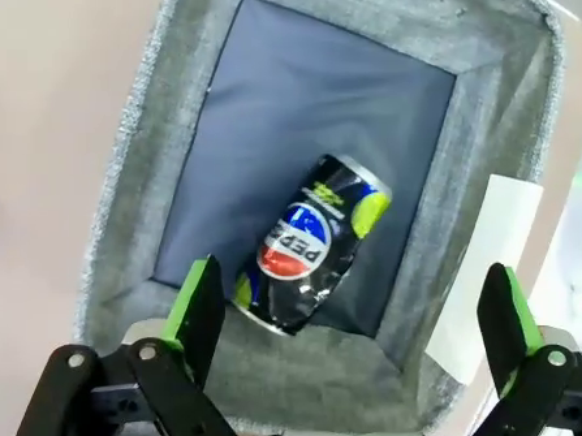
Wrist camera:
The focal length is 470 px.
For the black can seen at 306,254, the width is 5.1 cm.
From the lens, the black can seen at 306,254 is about 27.6 cm away.
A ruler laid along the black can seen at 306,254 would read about 11.2 cm.
